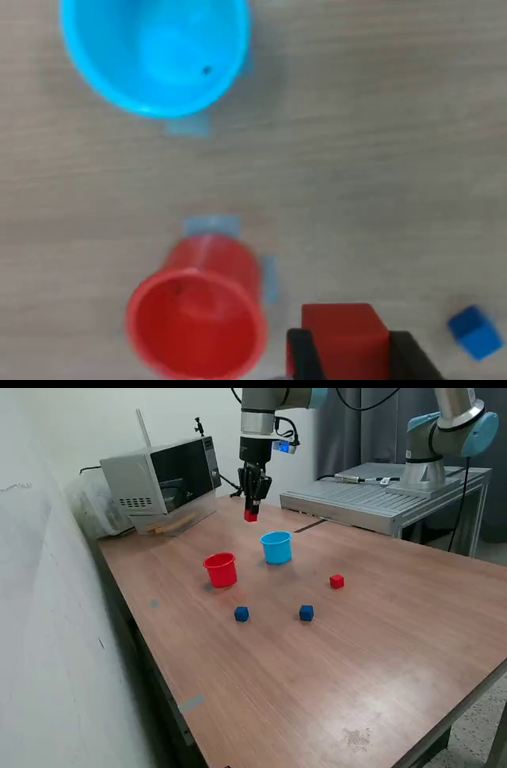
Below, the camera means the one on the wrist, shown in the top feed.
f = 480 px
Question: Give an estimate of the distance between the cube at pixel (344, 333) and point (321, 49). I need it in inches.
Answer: Approx. 8.6 inches.

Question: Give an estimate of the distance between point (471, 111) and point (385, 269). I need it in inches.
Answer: Approx. 5.1 inches.

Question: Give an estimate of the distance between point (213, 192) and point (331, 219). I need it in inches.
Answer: Approx. 3.6 inches.

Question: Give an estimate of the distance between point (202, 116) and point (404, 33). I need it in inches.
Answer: Approx. 5.7 inches.

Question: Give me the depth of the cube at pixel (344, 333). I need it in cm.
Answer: Approx. 15.1 centimeters.

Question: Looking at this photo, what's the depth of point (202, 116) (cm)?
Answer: Approx. 34.4 centimeters.

